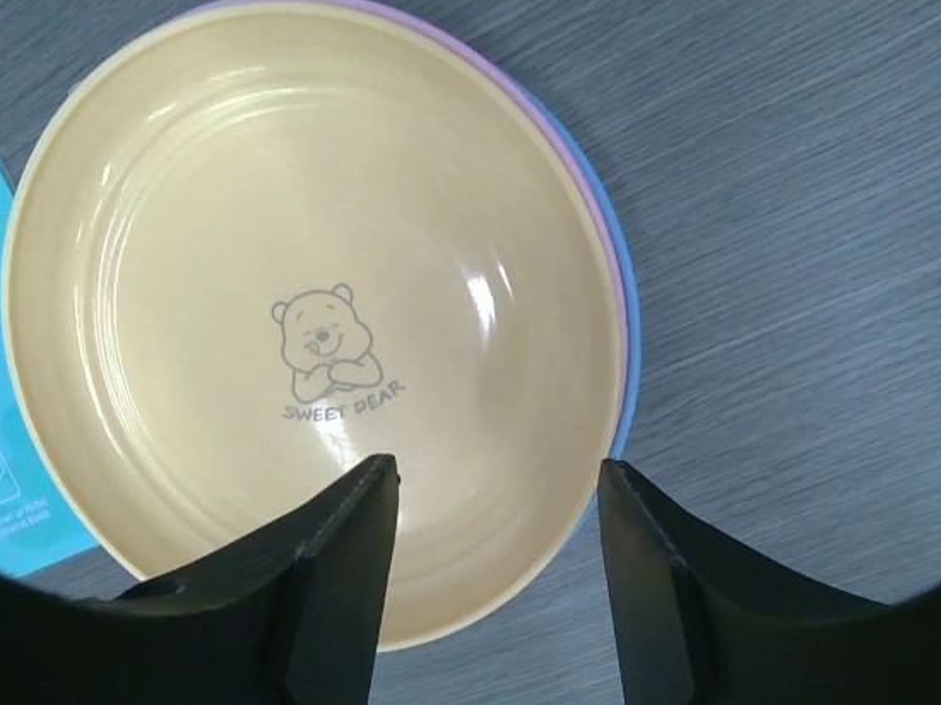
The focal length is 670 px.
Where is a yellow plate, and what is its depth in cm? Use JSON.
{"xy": [300, 288], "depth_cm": 22.5}
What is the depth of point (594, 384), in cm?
20.1
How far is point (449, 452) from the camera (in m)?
0.228
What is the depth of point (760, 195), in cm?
21.9
